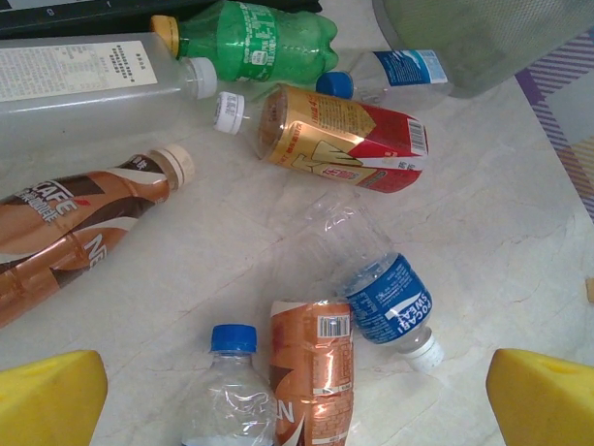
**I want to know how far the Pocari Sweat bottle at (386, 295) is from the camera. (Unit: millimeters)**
approximately 278 millimeters

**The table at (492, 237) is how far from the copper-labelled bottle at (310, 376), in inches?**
approximately 12.2 inches

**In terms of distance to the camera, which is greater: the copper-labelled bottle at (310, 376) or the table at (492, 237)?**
the table

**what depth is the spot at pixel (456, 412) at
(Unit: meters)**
approximately 0.345 meters

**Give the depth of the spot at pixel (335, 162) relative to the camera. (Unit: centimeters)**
approximately 31.2 centimeters

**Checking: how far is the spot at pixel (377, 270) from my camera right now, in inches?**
approximately 11.3 inches

